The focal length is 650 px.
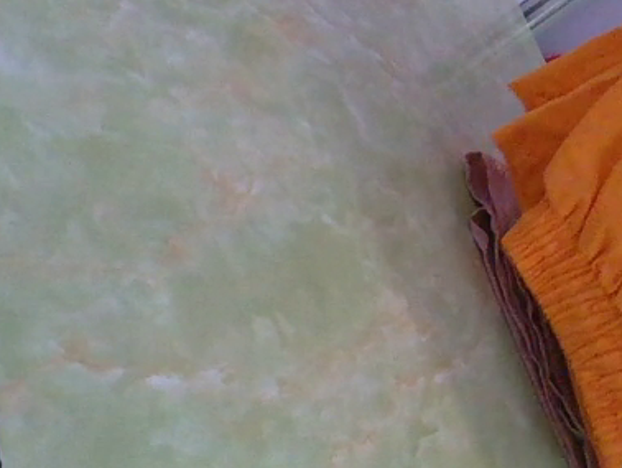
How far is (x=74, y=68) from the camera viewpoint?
11.26 inches

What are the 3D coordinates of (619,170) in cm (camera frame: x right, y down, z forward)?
(18.5, -3.8, 38.8)

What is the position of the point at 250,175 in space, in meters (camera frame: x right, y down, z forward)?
(-0.031, -0.030, 0.333)

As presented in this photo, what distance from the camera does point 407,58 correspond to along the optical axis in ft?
1.686

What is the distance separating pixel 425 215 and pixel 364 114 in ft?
0.258

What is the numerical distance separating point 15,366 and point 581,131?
1.134 ft

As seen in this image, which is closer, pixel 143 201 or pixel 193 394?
pixel 193 394

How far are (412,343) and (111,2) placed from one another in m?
0.241

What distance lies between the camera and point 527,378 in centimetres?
42.8

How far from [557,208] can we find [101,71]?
0.288 meters

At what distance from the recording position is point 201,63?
1.131ft

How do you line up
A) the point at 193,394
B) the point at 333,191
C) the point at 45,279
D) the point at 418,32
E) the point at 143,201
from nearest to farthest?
the point at 45,279
the point at 193,394
the point at 143,201
the point at 333,191
the point at 418,32

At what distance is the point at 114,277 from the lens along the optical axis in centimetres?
25.5

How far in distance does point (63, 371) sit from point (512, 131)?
1.193 feet

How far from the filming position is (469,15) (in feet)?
2.150

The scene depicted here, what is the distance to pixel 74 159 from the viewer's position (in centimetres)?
26.6

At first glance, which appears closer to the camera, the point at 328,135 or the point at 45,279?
the point at 45,279

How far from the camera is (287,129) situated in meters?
0.371

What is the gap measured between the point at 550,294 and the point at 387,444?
6.52 inches

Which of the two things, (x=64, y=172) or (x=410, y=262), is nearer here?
(x=64, y=172)

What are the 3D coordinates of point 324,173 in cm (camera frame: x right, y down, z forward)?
(0.8, -3.5, 37.6)

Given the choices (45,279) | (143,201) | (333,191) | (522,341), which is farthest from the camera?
(522,341)

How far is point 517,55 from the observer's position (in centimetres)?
70.0
